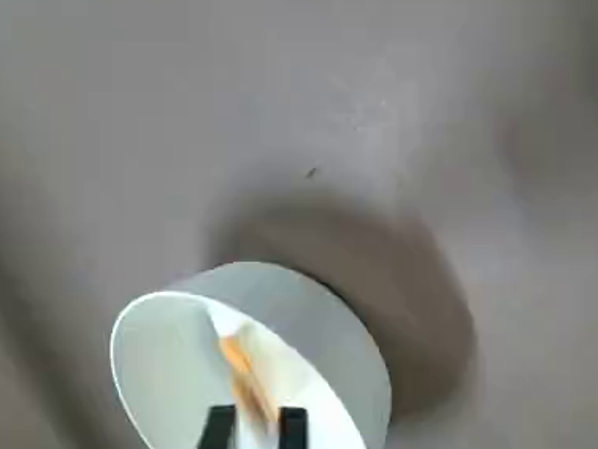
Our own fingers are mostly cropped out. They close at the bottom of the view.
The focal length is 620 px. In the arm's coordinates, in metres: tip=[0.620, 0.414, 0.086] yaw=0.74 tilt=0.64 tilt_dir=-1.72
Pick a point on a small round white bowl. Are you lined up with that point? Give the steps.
Small round white bowl: at (329, 330)
Where the gripper would land if lowered vertically: (386, 276)
Gap right in the picture ≈ -0.010 m
Gap up in the picture ≈ -0.012 m
Picture right, in the arm's axes = (cos(yaw), sin(yaw)) = (cos(0.74), sin(0.74)) = (0.738, 0.674)
Picture up, in the arm's axes = (-sin(yaw), cos(yaw)) = (-0.674, 0.738)
Move = gap right × picture right + gap up × picture up = -0.010 × (0.738, 0.674) + (-0.012) × (-0.674, 0.738) = (0.001, -0.016) m
Goal = tip + move = (0.620, 0.414) + (0.001, -0.016) = (0.621, 0.398) m
Distance to move = √(0.001² + (-0.016)²) = 0.016 m
Lined up (within 0.02 m)? 0.016 < 0.02, so yes
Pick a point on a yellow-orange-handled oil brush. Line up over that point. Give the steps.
Yellow-orange-handled oil brush: at (245, 375)
Where the gripper would land if lowered vertically: (386, 276)
Gap right in the picture ≈ -0.052 m
Gap up in the picture ≈ -0.057 m
Picture right, in the arm's axes = (cos(yaw), sin(yaw)) = (cos(0.74), sin(0.74)) = (0.738, 0.674)
Picture up, in the arm's axes = (-sin(yaw), cos(yaw)) = (-0.674, 0.738)
Move = gap right × picture right + gap up × picture up = -0.052 × (0.738, 0.674) + (-0.057) × (-0.674, 0.738) = (0.000, -0.077) m
Goal = tip + move = (0.620, 0.414) + (0.000, -0.077) = (0.620, 0.337) m
Distance to move = √(0.000² + (-0.077)²) = 0.077 m
Lined up already (within 0.02 m)? 0.077 ≥ 0.02, so no
